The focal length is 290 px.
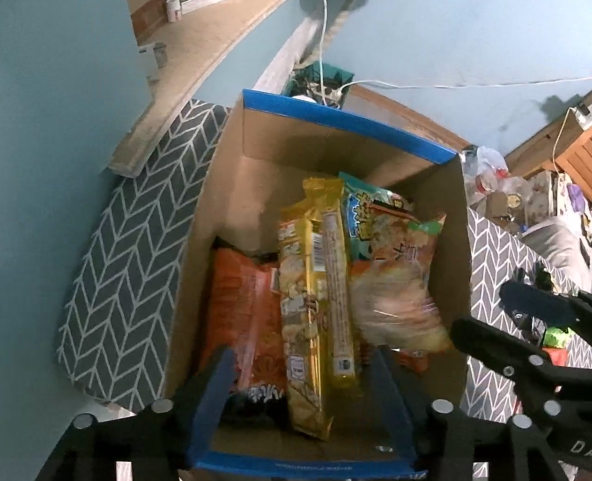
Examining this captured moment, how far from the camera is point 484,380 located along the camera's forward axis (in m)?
0.298

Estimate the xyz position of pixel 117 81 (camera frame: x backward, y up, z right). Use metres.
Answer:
(-0.220, 0.169, -0.180)

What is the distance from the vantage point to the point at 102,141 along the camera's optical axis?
0.795 feet

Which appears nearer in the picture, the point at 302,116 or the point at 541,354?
the point at 541,354

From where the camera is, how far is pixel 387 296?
0.218m

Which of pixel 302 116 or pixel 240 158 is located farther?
pixel 240 158

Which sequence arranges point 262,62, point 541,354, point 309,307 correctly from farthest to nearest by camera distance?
1. point 262,62
2. point 309,307
3. point 541,354

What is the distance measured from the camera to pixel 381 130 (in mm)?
252

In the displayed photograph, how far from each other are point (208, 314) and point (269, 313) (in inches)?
2.23

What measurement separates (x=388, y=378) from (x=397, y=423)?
0.018 metres

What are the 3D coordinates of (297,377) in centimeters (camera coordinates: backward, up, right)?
(-22.6, -11.7, 0.1)

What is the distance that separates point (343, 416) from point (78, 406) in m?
0.358

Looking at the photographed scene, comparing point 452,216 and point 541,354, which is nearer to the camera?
point 541,354

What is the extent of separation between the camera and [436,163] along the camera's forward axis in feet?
0.893

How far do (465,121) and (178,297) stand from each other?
1.539m

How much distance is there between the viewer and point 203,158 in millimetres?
326

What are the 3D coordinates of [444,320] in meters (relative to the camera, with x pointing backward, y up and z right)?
(-0.228, -0.069, 0.135)

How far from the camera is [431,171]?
286mm

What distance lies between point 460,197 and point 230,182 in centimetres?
22.9

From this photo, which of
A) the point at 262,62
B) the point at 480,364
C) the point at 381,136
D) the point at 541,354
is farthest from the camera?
the point at 262,62

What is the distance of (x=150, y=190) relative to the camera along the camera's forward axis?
0.996 ft

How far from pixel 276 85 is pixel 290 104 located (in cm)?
86.1

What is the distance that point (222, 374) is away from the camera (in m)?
0.098
